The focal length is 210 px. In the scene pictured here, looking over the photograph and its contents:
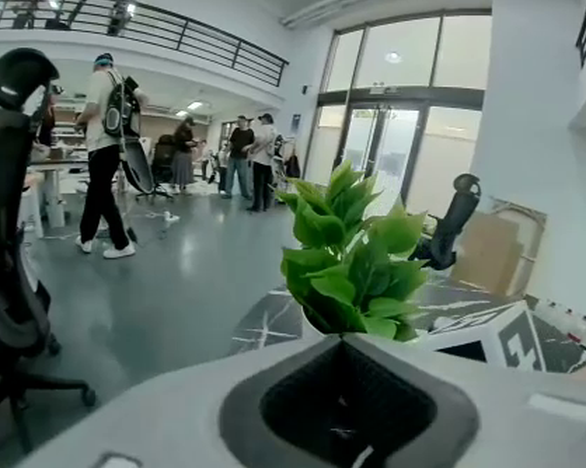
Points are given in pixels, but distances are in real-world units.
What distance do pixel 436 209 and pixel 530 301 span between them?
191.3 cm

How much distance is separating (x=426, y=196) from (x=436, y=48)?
105.37 inches

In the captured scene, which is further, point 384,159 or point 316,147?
point 316,147

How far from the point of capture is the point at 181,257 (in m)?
2.192

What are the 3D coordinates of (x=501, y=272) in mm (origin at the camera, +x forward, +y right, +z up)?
(1724, 2416, -473)

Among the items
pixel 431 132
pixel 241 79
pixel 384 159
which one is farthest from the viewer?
pixel 241 79

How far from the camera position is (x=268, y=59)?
14.336 feet

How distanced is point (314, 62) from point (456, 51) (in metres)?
3.023

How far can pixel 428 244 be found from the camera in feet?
4.933

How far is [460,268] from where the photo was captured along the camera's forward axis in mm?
2068

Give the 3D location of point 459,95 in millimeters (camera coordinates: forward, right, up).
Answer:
(2237, 2403, 2171)

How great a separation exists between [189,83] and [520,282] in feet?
21.261

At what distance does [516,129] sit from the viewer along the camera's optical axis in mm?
1550

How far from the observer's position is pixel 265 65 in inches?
173.16

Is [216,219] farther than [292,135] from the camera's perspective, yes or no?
No

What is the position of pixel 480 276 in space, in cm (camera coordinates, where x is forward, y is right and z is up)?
(188.8, 221.0, -53.2)

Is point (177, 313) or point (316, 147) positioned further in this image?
point (316, 147)

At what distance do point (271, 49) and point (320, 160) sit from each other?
3095 mm

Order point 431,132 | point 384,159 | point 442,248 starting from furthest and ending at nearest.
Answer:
point 384,159
point 431,132
point 442,248

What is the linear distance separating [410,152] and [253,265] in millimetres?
3010

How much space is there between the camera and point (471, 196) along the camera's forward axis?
1291 millimetres

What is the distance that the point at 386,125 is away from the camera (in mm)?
3326

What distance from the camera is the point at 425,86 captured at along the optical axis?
2.623 m
